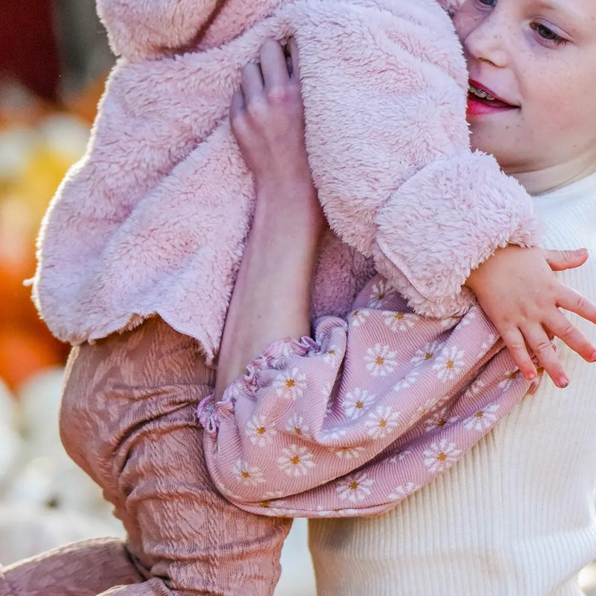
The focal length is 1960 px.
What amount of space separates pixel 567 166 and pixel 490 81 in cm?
12

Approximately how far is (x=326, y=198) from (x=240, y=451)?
0.84 ft

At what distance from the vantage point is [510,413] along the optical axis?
76.1 inches

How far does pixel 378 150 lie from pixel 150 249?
264 millimetres

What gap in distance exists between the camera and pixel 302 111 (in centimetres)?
191

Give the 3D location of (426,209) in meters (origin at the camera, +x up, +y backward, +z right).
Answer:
(0.08, -1.79, 0.12)

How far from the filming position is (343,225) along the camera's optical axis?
73.9 inches

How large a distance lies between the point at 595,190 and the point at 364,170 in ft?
0.90

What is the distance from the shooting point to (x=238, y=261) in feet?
6.41

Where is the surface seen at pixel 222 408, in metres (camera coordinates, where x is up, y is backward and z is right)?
(-0.11, -1.88, -0.07)

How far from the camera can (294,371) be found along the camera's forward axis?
1835 mm

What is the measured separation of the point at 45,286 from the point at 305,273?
32cm

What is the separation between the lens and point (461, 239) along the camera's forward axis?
1.78 meters

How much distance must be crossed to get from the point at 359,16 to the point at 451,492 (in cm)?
47

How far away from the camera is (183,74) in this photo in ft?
6.64

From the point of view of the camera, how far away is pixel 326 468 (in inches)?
72.9

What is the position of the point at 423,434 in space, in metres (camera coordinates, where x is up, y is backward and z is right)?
(-0.13, -1.90, 0.12)

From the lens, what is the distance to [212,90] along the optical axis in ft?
6.58
